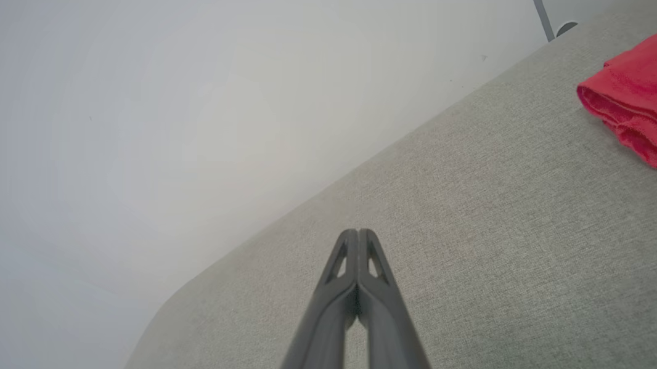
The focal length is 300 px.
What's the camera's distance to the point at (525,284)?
About 0.157 meters
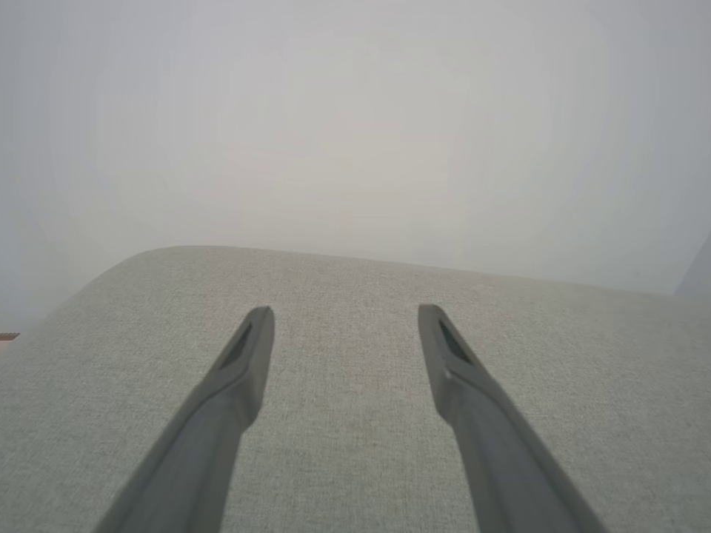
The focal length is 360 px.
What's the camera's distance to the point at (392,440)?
About 0.235 meters
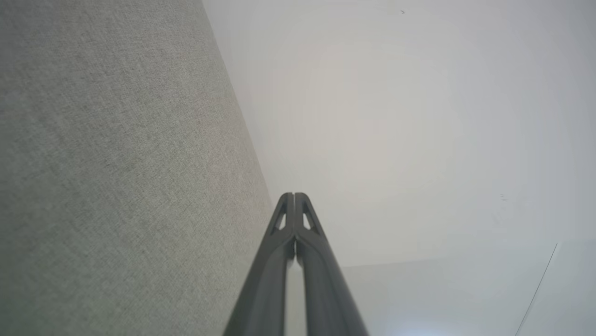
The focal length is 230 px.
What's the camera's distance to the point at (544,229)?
About 0.689 meters
